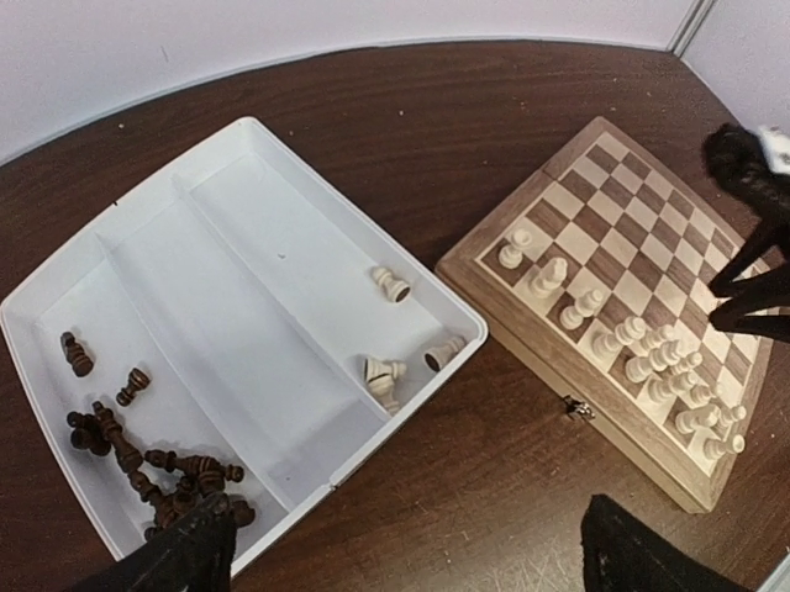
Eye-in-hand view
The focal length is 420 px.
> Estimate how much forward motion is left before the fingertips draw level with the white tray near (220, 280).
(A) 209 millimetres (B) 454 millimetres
A
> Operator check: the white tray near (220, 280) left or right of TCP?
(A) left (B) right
A
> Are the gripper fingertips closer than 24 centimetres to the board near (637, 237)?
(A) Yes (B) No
B
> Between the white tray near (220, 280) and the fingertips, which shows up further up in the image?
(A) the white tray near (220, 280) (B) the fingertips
A
